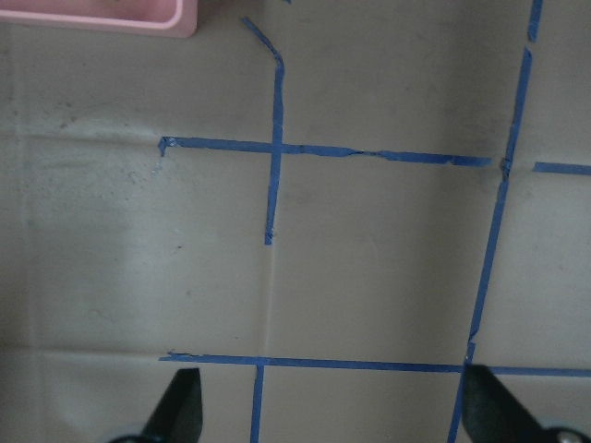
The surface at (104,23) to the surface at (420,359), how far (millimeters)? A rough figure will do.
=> Roughly 454 mm
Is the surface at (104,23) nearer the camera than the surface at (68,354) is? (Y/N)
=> Y
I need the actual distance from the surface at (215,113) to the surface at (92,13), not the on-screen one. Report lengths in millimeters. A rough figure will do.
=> Roughly 139 mm
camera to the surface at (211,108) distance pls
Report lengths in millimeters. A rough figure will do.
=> Roughly 418 mm
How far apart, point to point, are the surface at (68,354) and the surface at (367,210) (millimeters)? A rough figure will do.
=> Roughly 366 mm
